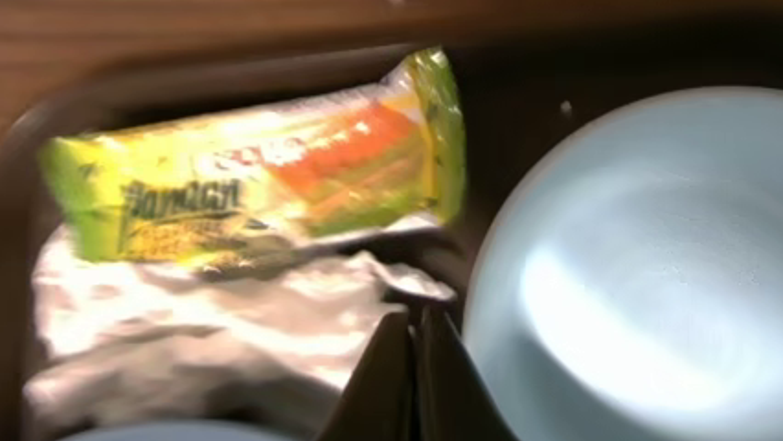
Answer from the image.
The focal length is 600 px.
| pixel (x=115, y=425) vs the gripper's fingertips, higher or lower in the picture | Lower. |
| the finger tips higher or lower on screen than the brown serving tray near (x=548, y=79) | Lower. |
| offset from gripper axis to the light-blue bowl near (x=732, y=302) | Right by 9 centimeters; down by 4 centimeters. |
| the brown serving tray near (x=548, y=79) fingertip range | 12 centimeters. |
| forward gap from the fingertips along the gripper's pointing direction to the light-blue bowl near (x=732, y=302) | 6 centimeters. |
